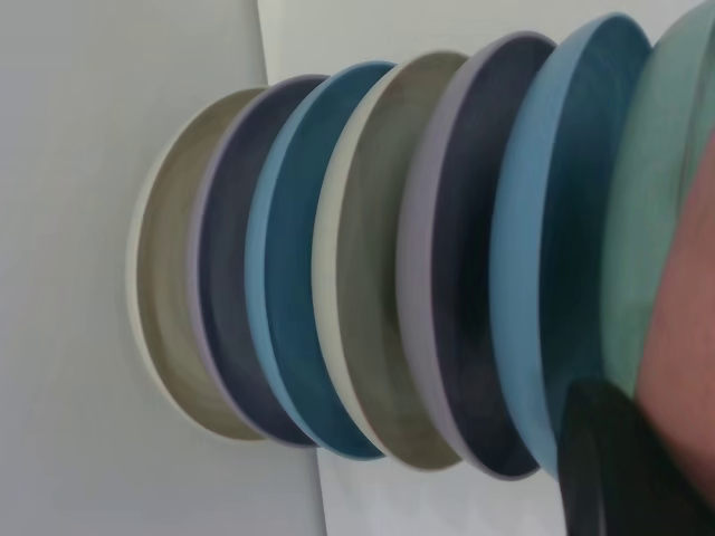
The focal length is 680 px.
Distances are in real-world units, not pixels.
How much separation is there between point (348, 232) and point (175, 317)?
0.108 m

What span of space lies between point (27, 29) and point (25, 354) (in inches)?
7.14

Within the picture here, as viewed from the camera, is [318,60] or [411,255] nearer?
[411,255]

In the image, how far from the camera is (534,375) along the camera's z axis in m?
0.233

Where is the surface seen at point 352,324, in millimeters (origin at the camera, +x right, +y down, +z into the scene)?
(-5, 20, 288)

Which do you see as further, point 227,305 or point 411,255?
point 227,305

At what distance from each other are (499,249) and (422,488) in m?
0.296

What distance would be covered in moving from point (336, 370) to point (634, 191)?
5.36 inches

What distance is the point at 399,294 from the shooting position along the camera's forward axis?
0.266 metres

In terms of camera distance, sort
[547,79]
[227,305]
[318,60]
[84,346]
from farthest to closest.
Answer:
[318,60] > [84,346] > [227,305] > [547,79]

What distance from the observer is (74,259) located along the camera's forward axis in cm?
38.8

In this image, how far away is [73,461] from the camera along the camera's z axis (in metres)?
0.378

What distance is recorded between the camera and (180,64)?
0.455 metres

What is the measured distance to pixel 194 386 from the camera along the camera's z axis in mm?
342

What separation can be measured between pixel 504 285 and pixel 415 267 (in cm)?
3.6

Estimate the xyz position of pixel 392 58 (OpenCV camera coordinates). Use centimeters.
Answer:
(1.8, -14.1, 44.5)

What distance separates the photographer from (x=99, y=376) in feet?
1.290

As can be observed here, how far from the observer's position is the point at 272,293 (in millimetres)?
294

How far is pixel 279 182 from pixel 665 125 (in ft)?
0.512

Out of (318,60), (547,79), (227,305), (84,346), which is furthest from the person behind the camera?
(318,60)

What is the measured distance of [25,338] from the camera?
0.361m

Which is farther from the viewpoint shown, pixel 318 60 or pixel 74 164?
pixel 318 60

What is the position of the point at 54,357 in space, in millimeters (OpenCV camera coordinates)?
(-168, 44, 373)
